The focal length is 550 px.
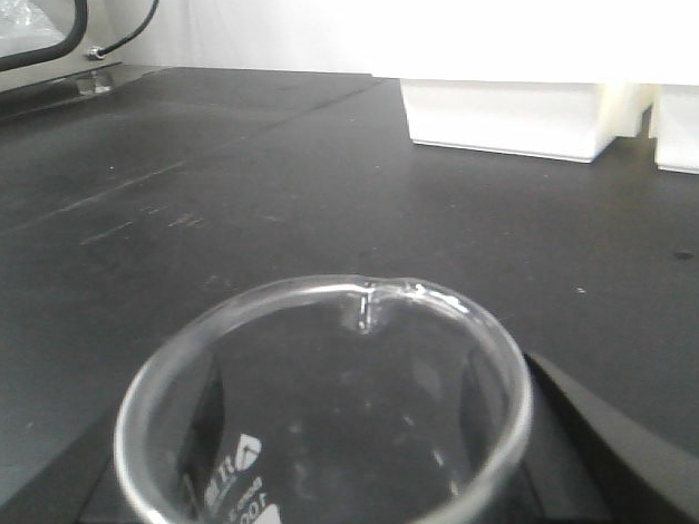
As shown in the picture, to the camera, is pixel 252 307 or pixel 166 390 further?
pixel 252 307

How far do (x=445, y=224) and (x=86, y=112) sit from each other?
0.538 metres

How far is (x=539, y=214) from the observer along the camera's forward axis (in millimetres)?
303

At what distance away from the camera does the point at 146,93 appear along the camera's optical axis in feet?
2.387

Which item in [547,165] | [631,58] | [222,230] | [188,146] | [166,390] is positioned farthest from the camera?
[188,146]

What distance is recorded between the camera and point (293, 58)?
0.737 metres

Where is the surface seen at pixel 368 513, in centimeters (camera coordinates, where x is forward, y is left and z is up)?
(11.5, -0.4, -5.1)

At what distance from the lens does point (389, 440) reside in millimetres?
117

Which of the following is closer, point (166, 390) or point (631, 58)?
point (166, 390)

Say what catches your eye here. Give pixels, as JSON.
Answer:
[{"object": "beaker", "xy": [323, 420]}]

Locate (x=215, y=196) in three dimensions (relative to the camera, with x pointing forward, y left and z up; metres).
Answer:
(0.380, 0.093, 0.045)

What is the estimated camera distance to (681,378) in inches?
7.30

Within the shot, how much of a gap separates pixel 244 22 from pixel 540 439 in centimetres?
79.1

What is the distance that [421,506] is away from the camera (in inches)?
4.37

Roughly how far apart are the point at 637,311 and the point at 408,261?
10.1 cm

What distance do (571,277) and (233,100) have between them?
496 millimetres

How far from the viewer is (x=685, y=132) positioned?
11.57 inches

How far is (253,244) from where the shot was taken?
30.8 cm
